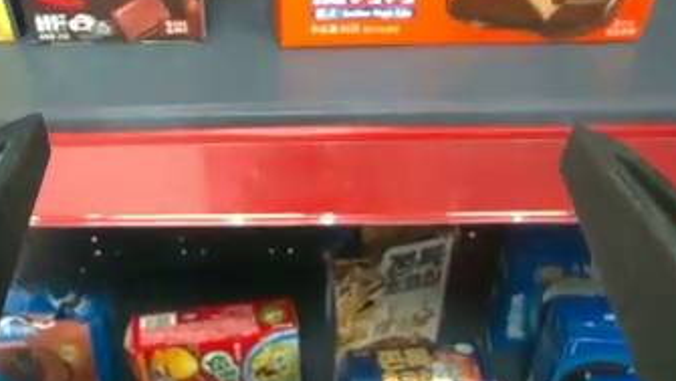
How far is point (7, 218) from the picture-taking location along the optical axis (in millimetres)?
99

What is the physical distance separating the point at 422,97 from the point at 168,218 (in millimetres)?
123

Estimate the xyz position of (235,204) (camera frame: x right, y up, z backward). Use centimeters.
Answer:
(-4.4, -0.6, -28.4)

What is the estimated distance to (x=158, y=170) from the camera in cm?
27.7

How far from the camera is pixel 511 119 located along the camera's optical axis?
0.292 m

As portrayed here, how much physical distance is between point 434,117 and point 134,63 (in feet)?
0.478

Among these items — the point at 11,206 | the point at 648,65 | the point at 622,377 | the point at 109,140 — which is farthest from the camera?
the point at 622,377

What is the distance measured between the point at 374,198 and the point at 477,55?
96 millimetres

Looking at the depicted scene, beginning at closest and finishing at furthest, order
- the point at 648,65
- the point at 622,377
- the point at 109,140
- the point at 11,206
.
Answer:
the point at 11,206 < the point at 109,140 < the point at 648,65 < the point at 622,377

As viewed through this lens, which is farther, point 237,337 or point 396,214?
point 237,337

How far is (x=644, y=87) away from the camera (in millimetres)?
314

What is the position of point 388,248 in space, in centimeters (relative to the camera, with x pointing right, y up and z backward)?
(4.4, -5.2, -61.1)

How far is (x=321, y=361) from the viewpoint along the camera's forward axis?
65.7 cm

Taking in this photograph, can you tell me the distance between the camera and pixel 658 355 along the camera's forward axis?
102 mm

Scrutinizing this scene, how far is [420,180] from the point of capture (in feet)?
0.944

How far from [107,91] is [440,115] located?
0.490 feet

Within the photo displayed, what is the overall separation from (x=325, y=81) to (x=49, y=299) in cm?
42.4

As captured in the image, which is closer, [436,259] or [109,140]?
[109,140]

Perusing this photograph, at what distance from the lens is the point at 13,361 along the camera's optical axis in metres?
0.605

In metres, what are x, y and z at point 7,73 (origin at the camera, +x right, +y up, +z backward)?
(-0.161, 0.057, -0.308)

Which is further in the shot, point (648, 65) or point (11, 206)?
point (648, 65)

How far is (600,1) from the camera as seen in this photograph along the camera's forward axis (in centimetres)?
33.1
